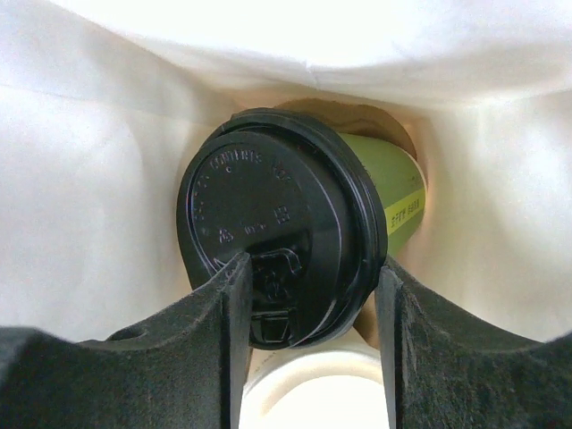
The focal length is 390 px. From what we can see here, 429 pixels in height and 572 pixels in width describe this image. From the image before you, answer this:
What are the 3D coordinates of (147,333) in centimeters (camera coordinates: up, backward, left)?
(-2.3, -7.6, 2.6)

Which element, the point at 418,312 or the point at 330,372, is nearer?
the point at 418,312

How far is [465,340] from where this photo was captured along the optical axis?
0.065 m

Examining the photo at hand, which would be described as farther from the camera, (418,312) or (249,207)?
(249,207)

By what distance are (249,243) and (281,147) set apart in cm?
3.9

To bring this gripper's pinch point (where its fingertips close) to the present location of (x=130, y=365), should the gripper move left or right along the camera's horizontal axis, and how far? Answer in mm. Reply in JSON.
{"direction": "left", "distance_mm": 31}

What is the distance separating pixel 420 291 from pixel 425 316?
1.8 cm

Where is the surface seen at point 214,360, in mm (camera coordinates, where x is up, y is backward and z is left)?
(-32, -87, 16)

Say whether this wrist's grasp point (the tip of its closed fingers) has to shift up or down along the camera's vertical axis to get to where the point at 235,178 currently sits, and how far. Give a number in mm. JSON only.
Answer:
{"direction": "up", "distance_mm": 31}

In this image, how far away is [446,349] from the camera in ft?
0.203

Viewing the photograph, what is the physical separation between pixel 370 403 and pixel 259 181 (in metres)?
0.104

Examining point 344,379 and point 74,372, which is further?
point 344,379

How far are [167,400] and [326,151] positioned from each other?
92 mm

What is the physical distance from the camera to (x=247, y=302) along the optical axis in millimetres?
125

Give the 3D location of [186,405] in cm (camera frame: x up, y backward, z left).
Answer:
(-3.4, -7.1, 1.8)

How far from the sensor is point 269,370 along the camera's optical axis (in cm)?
16.5

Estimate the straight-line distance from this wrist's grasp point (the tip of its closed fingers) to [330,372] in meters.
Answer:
0.051

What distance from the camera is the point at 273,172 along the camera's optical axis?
0.448 ft

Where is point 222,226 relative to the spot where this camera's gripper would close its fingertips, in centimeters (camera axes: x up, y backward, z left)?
(1.3, -0.7, 3.6)

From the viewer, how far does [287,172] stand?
132mm

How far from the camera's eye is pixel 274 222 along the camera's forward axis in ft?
0.456

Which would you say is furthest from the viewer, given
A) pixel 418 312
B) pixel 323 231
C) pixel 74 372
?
pixel 323 231

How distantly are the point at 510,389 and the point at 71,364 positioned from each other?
52 mm

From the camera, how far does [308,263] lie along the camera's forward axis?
0.131m

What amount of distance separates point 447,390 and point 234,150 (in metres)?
0.108

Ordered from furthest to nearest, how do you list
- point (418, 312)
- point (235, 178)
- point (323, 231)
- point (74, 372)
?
1. point (235, 178)
2. point (323, 231)
3. point (418, 312)
4. point (74, 372)

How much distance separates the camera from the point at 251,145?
0.140 metres
